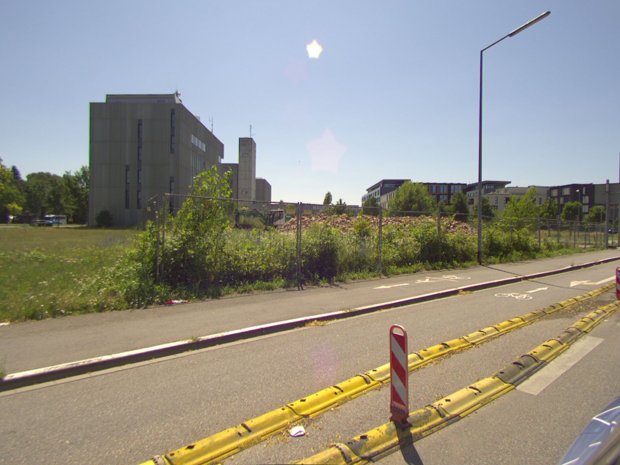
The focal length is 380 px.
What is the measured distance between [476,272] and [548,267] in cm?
468

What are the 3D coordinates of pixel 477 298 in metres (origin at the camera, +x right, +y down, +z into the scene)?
(3.73, 1.42, 8.72)

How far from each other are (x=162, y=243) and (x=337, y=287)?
13.4 ft

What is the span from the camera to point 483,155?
51.0ft

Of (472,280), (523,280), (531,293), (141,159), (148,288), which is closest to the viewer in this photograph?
(148,288)

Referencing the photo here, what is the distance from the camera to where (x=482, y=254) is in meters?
15.7

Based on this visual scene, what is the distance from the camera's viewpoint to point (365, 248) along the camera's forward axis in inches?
471

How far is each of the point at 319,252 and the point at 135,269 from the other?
4739 mm

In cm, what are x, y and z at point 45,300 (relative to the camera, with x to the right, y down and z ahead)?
(-406, 100, 576)

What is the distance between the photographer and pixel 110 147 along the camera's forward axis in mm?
72705

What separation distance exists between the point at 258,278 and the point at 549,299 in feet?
21.2

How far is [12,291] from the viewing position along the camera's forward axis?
683 centimetres

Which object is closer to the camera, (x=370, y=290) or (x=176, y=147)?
(x=370, y=290)

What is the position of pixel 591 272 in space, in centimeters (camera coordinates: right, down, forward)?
(1040, 144, 1463)

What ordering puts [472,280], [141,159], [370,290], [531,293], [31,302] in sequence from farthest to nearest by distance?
[141,159] → [472,280] → [531,293] → [370,290] → [31,302]

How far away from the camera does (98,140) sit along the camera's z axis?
72.5 metres

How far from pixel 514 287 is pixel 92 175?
79.2m

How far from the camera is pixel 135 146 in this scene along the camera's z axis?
7267 cm

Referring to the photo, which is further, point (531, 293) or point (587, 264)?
point (587, 264)

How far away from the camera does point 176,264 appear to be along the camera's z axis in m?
7.73

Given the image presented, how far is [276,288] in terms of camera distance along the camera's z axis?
856 cm

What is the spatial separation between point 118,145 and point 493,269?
75043 millimetres

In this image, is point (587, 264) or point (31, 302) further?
point (587, 264)
